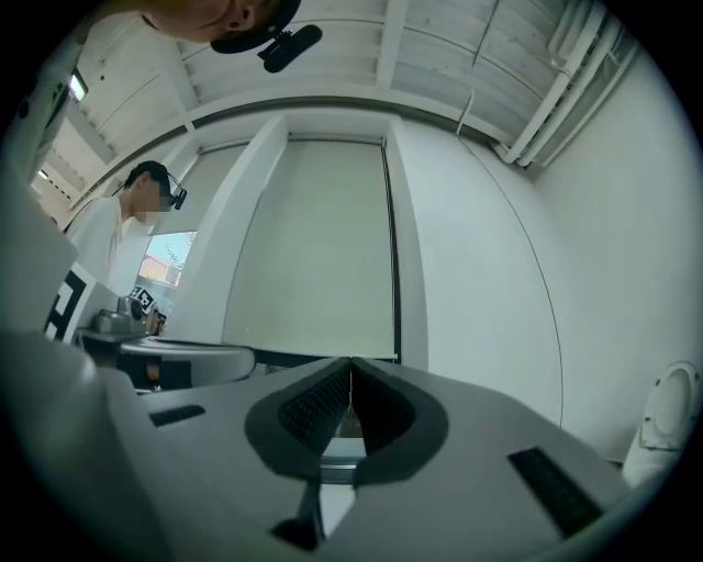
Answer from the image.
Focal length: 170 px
Q1. The blind near 319,243 and pixel 446,329: which is further from the camera?
A1. blind near 319,243

Q2. Is it more than 40 cm from the camera to pixel 468,152? Yes or no?
A2. yes

Q3. Along the viewing direction, how far away is pixel 242,193, in cm? Digits only.
A3. 62.6

Q4. Camera distance of pixel 483,186, in cm? Digits only.
A4. 72.9

Q5. Does the gap between the lens and pixel 269,318 exceed 100 cm? Yes or no?
A5. no

Q6. What is the depth value of pixel 360,273, in cm? Digits only.
A6. 69.6

